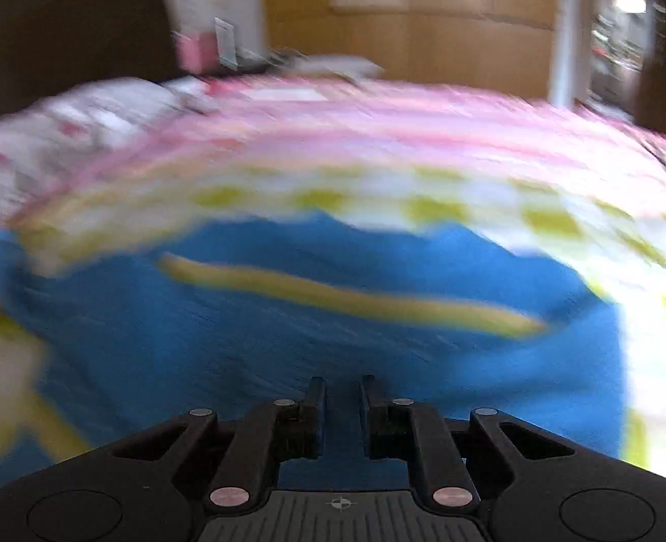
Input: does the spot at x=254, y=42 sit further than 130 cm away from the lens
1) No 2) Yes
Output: 2
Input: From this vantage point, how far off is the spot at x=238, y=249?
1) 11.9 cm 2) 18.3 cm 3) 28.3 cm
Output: 3
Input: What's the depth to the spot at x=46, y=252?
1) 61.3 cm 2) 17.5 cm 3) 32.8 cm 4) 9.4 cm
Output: 3
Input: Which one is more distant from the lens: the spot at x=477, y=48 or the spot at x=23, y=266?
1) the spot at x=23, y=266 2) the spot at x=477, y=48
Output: 2
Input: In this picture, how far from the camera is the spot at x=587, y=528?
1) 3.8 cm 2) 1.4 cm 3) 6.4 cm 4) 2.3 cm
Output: 1
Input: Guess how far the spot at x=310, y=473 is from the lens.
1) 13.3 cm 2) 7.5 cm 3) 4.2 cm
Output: 1
